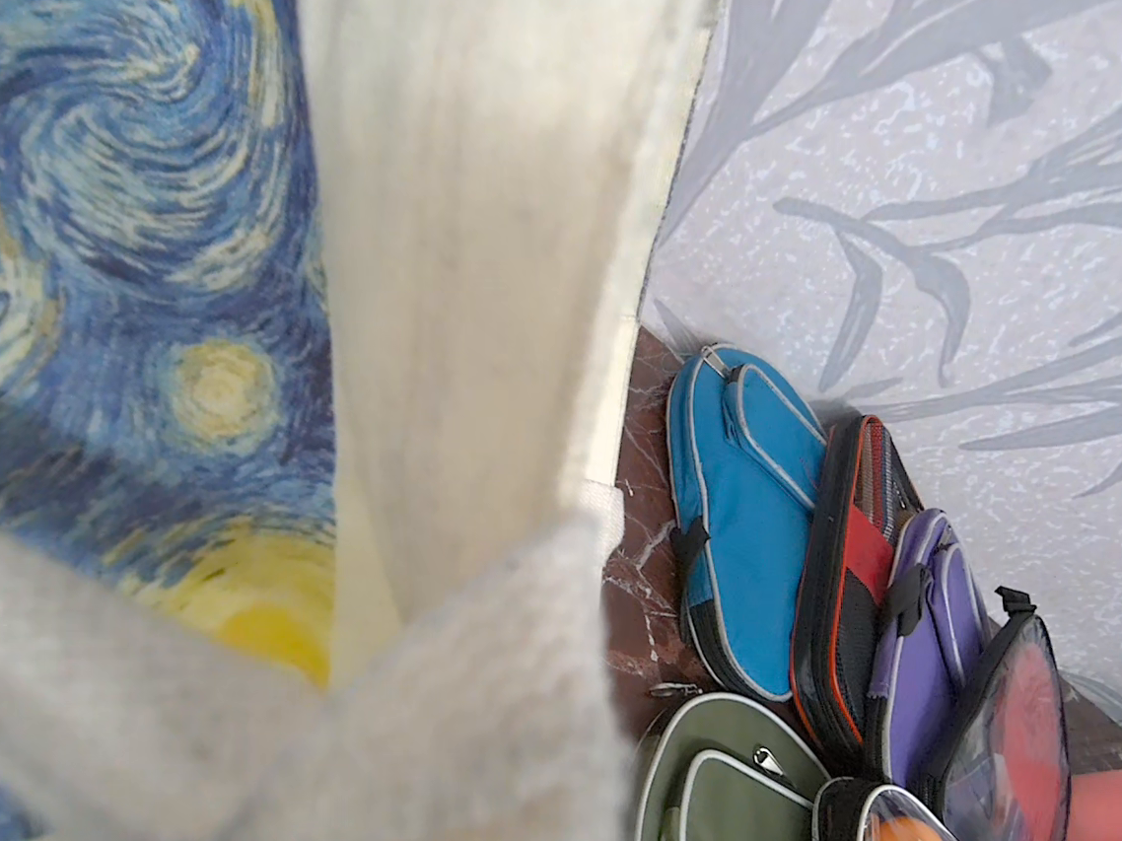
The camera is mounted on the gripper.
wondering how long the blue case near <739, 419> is 23.7 centimeters
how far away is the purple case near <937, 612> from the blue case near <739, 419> 21.9 centimeters
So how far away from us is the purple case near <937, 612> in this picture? 51.8 centimeters
